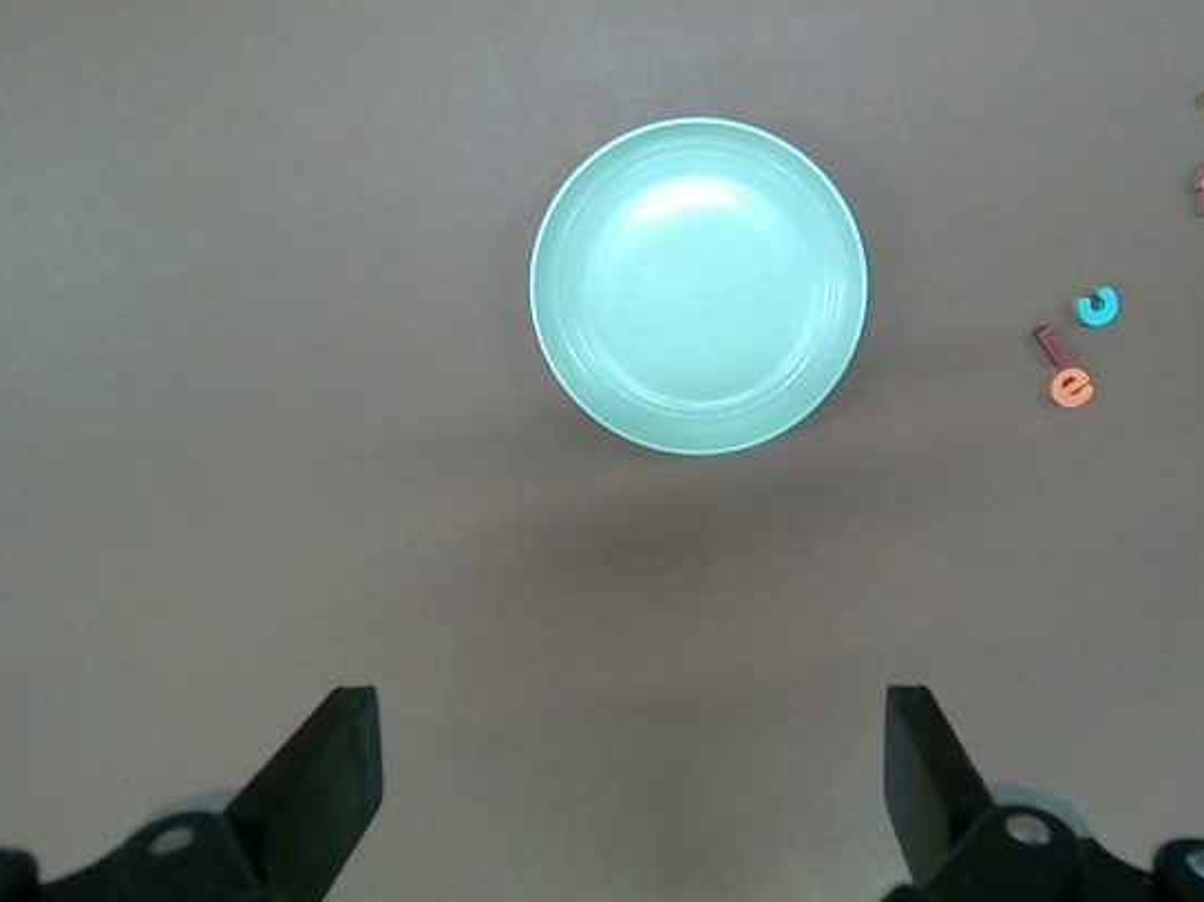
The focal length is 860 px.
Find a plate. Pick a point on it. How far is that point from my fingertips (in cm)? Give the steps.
Where the fingertips would meet: at (635, 705), depth ≈ 16.4 cm
Plate: at (699, 284), depth ≈ 51.8 cm
Ahead = object depth - fingertip depth = 51.8 - 16.4 = 35.4 cm
Right of the fingertips ≈ 1.6 cm
Down from the fingertips ≈ -12.1 cm
Total distance = sqrt(ahead^2 + right^2 + down^2) = sqrt(35.4^2 + 1.6^2 + (-12.1)^2) = 37.4 cm
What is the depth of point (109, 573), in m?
0.551
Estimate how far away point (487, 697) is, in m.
0.572
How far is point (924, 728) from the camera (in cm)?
13.1
